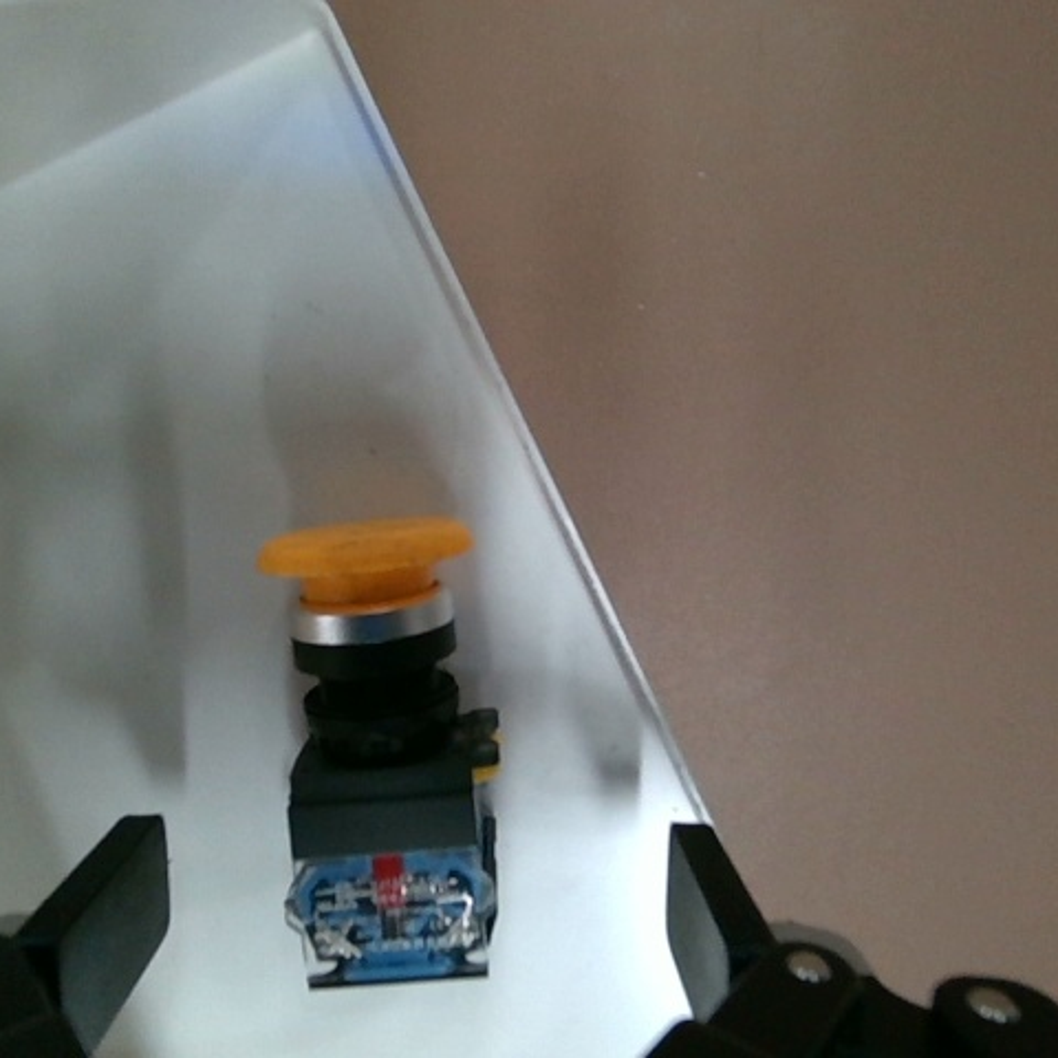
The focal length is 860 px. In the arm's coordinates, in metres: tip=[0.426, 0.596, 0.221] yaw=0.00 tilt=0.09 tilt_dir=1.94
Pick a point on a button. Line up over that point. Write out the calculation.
Button: pixel (378, 739)
Where the gripper would land: (425, 842)
Error right in the image ~ -0.007 m
Error up in the image ~ 0.025 m
Image right, in the arm's axes = (cos(yaw), sin(yaw)) = (cos(0.00), sin(0.00)) = (1.000, 0.000)
Image up, in the arm's axes = (-sin(yaw), cos(yaw)) = (0.000, 1.000)
Move = error right * image right + error up * image up = -0.007 * (1.000, 0.000) + 0.025 * (0.000, 1.000) = (-0.007, 0.025) m
Target = tip + move = (0.426, 0.596) + (-0.007, 0.025) = (0.419, 0.621) m
Distance to move = sqrt((-0.007)**2 + 0.025**2) = 0.026 m
Lined up before moving (within 0.02 m)? 0.026 >= 0.02, so no
